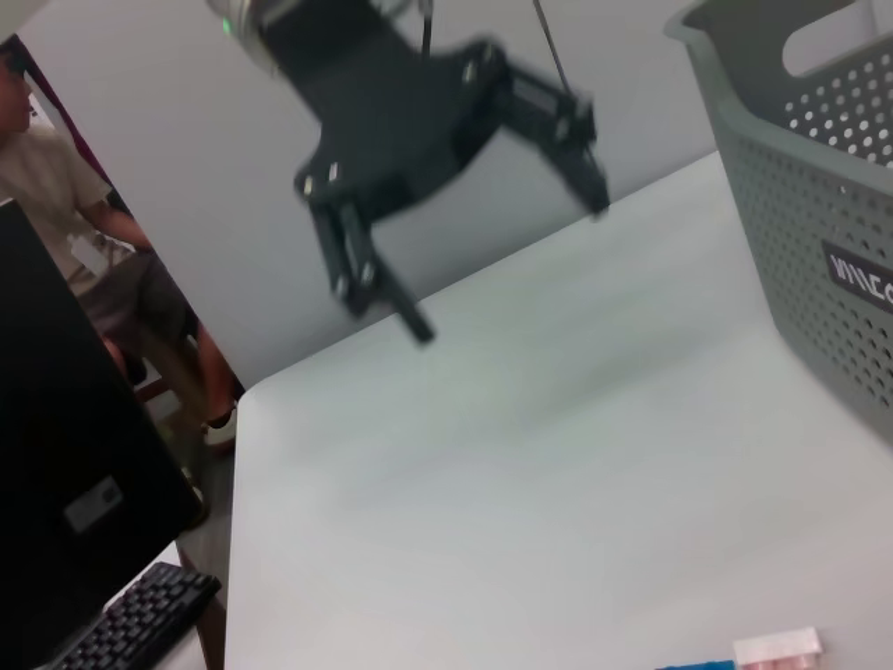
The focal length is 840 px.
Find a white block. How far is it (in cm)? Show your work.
Position in the image: (775, 646)
Edge pixels: (734, 648), (822, 648)
Size in the image = 822 − 734 = 88 px
Real size ≈ 3.2 cm
Depth = focal length × real size ÷ size in the image = 840 × 3.2 ÷ 88 = 30.5 cm
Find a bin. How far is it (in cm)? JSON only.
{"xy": [823, 210], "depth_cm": 34.2}
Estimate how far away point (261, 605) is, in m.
0.494
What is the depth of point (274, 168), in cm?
73.8
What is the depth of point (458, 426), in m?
0.568
